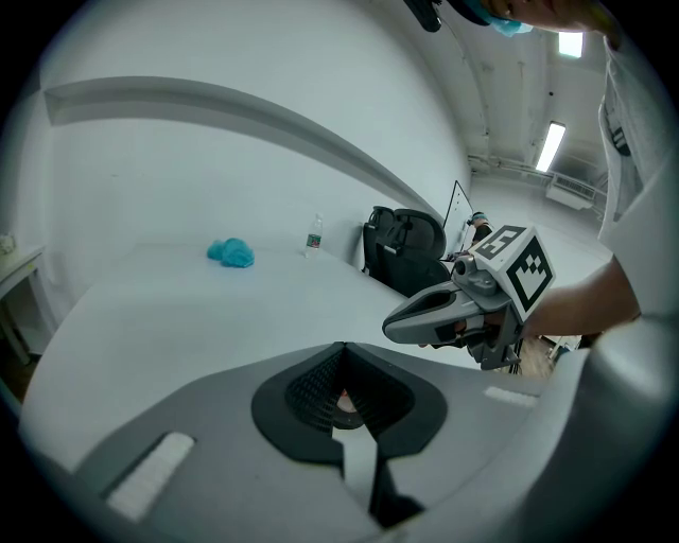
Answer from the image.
How much depth separates the point at (x=388, y=123) from the point at (x=453, y=197)? Reply in plain English.
Answer:
It's 41.1 centimeters deeper.
Compute the depth of the point at (x=302, y=242) in camera coordinates. Reply in plain English.
Answer:
I'd estimate 108.5 centimeters.
Depth-wise, the point at (x=261, y=177) or the point at (x=371, y=292): which comes first? Reply in plain English.
Answer:
the point at (x=371, y=292)
please estimate depth for the point at (x=485, y=333)
Reply in plain English.
Answer:
Roughly 12.7 centimeters.
camera to the point at (x=450, y=206) distance pls
Reply in plain English.
Answer:
About 140.4 centimeters from the camera.
Between the point at (x=302, y=242) and the point at (x=261, y=177), what's the distance? Reply in plain English.
Answer:
It's about 48.8 centimeters.
Using depth, how far is the point at (x=388, y=123) from the point at (x=453, y=197)? Reply in plain English.
Answer:
Close to 97.7 centimeters.
